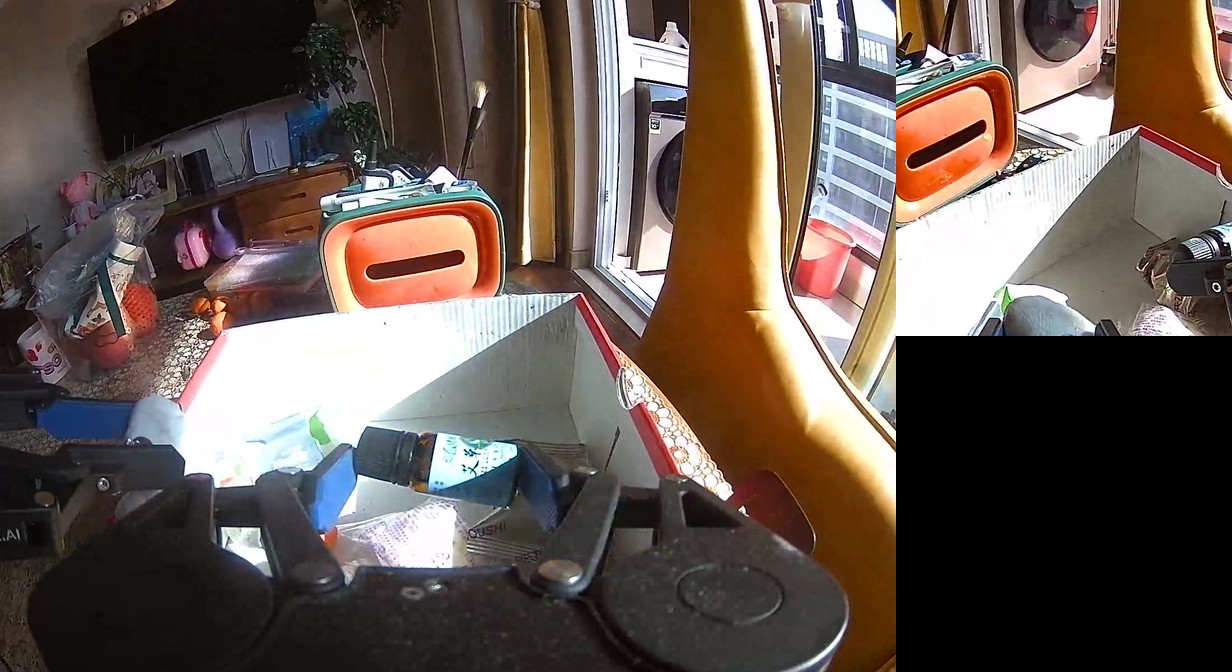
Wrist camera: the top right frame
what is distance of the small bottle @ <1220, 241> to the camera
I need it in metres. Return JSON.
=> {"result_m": 0.213}
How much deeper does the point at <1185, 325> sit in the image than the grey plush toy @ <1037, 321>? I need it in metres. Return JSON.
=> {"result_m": 0.129}
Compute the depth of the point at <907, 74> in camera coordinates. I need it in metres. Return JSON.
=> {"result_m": 0.387}
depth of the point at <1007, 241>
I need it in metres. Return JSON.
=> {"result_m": 0.331}
